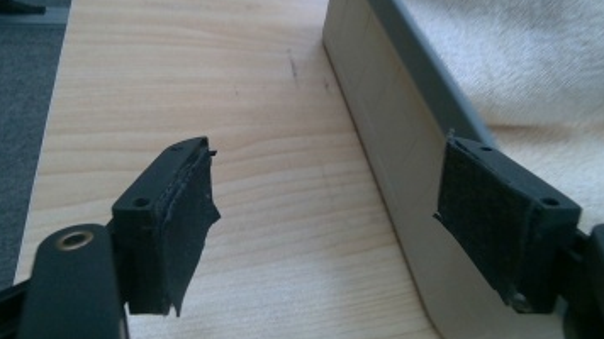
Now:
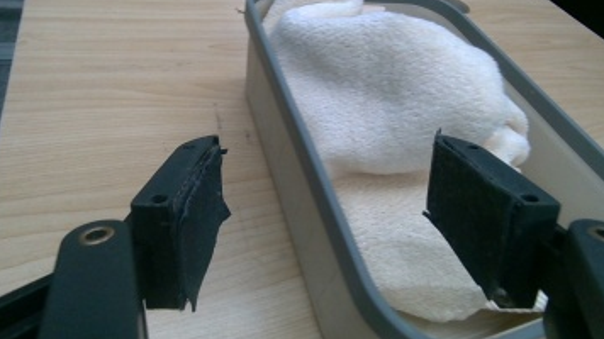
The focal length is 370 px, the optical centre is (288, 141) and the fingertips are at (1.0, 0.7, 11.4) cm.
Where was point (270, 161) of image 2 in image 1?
[355, 114]
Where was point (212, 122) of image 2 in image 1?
[287, 69]
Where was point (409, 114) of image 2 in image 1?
[574, 43]
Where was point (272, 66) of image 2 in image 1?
out of view
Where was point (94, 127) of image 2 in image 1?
[159, 65]
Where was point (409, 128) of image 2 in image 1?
[571, 61]
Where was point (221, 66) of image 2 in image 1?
[294, 12]
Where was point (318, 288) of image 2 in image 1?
[419, 262]
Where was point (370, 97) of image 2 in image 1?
[512, 25]
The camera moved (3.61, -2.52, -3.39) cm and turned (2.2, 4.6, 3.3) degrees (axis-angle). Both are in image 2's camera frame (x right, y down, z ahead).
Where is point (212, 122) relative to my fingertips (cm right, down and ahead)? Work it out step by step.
Match in image 1: (287, 69)
Lens distortion: small
With the camera's turn undone = (287, 69) rotated by (-2.2, -4.6, -3.3) degrees = (254, 84)
Parallax in x = 254 - 212 = 42 px
Pixels from centre = 254 - 288 = -34 px
Depth = (focal length * move right - pixels from centre * move ahead) / parallax = (370 * 3.61 - (-34) * (-3.39)) / 42 = (1335.7 - 115.26) / 42 = 1220.44 / 42 = 29.1 cm
Right of the camera = (x - centre x) * depth / focal length = (212 - 288) * 29.1 / 370 = -6.0 cm
Down from the camera = (y - centre y) * depth / focal length = (122 - 141) * 29.1 / 370 = -1.5 cm
From the fingertips = (right, down, depth) - fingertips = (-6.0, -1.5, 29.1) - (1.0, 0.7, 11.4) = (-7.0, -2.2, 17.7) cm
If I closed now, would that point be between the fingertips? no
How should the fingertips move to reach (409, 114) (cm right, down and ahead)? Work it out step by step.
Match in image 1: (574, 43)
Lens distortion: small
With the camera's turn undone = (574, 43) rotated by (-2.2, -4.6, -3.3) degrees = (522, 49)
Parallax in x = 522 - 409 = 113 px
Pixels from centre = 522 - 288 = 234 px
Depth = (focal length * move right - pixels from centre * move ahead) / parallax = (370 * 3.61 - 234 * (-3.39)) / 113 = (1335.7 - (-793.26)) / 113 = 2128.96 / 113 = 18.8 cm
Right of the camera = (x - centre x) * depth / focal length = (409 - 288) * 18.8 / 370 = 6.1 cm
Down from the camera = (y - centre y) * depth / focal length = (114 - 141) * 18.8 / 370 = -1.4 cm
From the fingertips = (right, down, depth) - fingertips = (6.1, -1.4, 18.8) - (1.0, 0.7, 11.4) = (5.1, -2.1, 7.4) cm
If I closed now, would that point be between the fingertips? no
